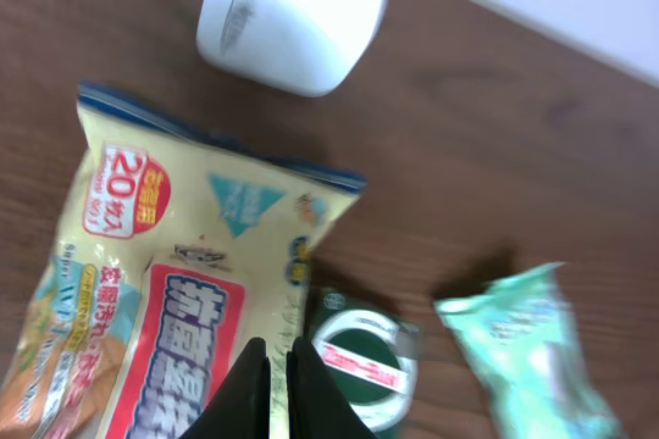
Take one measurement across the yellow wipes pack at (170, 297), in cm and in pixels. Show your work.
True span: about 10.5 cm
Endpoints: (49, 264), (298, 332)
Span in the image = sqrt((298 - 49)^2 + (332 - 264)^2) = 258 px
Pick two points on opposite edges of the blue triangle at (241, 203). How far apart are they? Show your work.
True span: about 2.4 cm
Endpoints: (233, 237), (247, 184)
Span in the image = sqrt((247 - 233)^2 + (237 - 184)^2) = 55 px
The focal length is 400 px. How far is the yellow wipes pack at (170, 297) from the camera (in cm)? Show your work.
Depth = focal length * true span / span in the image = 400 * 10.5 / 258 = 16.3 cm
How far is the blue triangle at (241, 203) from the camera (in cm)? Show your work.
Depth = focal length * true span / span in the image = 400 * 2.4 / 55 = 17.5 cm
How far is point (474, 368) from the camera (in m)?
0.243
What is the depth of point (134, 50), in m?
0.213
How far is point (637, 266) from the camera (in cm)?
32.1
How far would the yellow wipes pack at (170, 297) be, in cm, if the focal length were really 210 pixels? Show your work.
Depth = focal length * true span / span in the image = 210 * 10.5 / 258 = 8.5 cm
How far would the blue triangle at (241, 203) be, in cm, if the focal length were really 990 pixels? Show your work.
Depth = focal length * true span / span in the image = 990 * 2.4 / 55 = 43.2 cm
